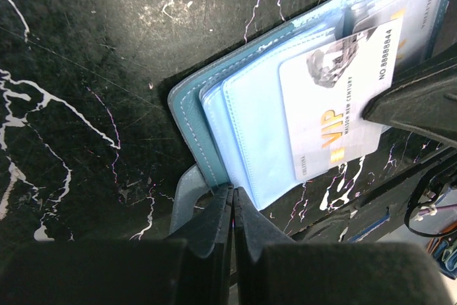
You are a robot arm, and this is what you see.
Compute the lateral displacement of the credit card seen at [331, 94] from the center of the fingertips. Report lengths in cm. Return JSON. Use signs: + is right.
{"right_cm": 4.7}
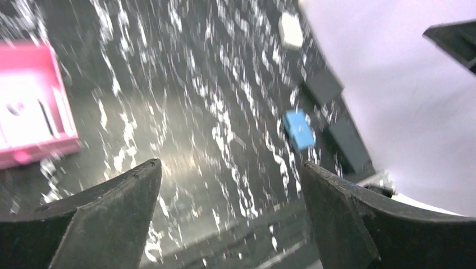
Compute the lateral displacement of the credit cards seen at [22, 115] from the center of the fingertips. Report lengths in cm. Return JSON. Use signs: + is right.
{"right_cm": -34.2}
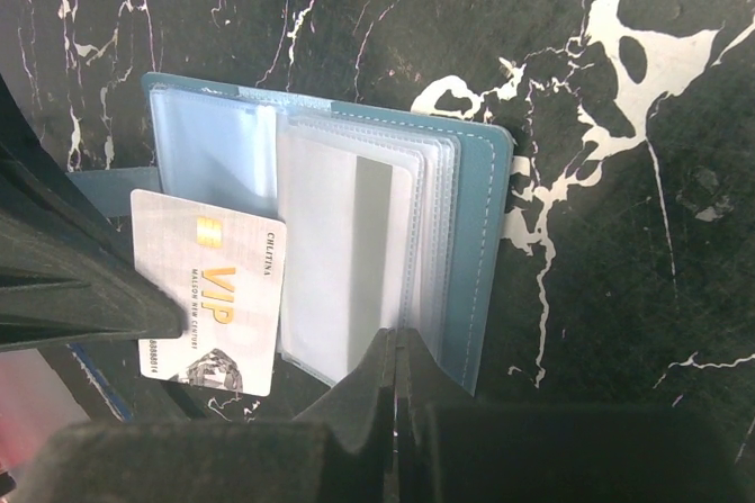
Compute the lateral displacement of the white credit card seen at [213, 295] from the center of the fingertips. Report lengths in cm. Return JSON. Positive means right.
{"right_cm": -6.9}
